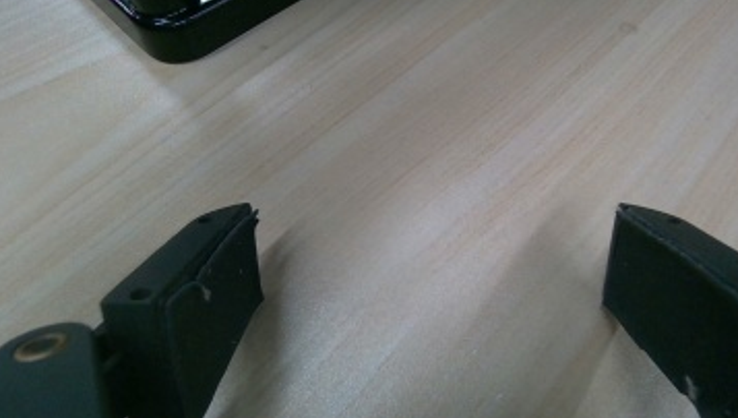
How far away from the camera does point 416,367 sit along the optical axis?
0.095 m

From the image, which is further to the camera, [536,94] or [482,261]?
[536,94]

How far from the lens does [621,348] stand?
9.5cm

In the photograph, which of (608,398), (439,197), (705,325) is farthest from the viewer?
(439,197)

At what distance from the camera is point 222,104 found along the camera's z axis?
130 mm

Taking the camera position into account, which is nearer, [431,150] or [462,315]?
[462,315]

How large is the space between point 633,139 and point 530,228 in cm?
4.3

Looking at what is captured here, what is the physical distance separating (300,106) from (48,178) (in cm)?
6.8

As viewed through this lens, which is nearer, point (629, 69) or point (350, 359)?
point (350, 359)

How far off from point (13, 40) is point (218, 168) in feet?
0.285

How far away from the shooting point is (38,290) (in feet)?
0.343

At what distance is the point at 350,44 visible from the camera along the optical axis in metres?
0.141

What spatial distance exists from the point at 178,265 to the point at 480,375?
64mm

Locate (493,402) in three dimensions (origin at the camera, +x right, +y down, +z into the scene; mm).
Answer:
(26, 40, 91)

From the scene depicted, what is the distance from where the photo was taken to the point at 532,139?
12.2 centimetres

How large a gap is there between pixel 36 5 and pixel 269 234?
0.121 meters

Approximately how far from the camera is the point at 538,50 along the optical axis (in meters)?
0.138

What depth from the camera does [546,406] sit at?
0.091 m

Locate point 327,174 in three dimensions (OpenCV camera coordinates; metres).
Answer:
(-0.011, -0.009, 0.118)

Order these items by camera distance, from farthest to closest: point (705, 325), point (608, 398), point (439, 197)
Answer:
1. point (439, 197)
2. point (608, 398)
3. point (705, 325)

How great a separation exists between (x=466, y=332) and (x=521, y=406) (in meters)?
0.018

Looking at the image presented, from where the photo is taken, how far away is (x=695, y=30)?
0.463 feet

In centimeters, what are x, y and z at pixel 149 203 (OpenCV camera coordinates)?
(-5.5, -0.1, 11.5)
